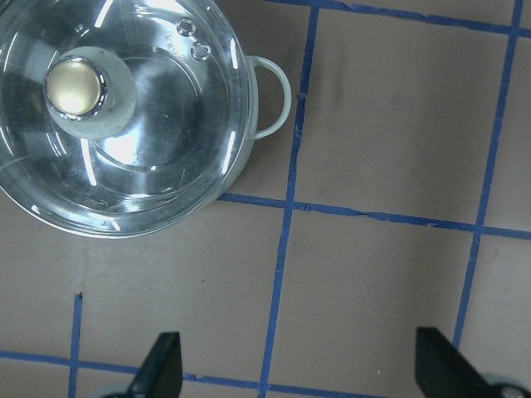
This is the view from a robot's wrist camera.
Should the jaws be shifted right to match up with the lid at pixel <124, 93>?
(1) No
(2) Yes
(1) No
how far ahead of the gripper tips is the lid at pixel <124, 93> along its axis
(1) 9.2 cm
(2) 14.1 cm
(2) 14.1 cm
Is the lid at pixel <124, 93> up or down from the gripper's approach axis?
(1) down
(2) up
(2) up
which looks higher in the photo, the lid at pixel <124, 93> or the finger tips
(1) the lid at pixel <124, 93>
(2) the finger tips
(1) the lid at pixel <124, 93>
